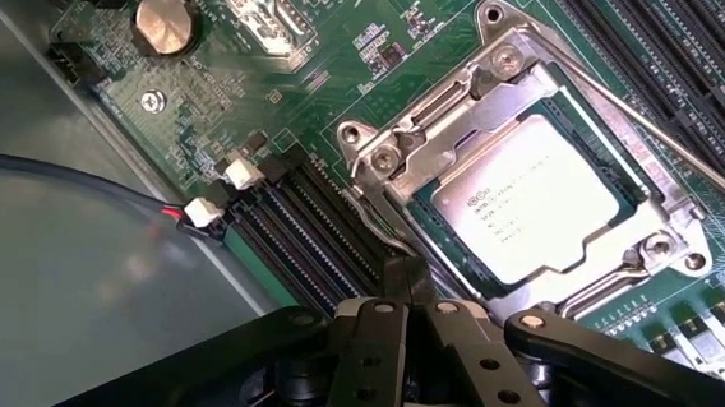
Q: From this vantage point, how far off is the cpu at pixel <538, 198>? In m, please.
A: 0.144 m
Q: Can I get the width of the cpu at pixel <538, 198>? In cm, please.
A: 4.2 cm
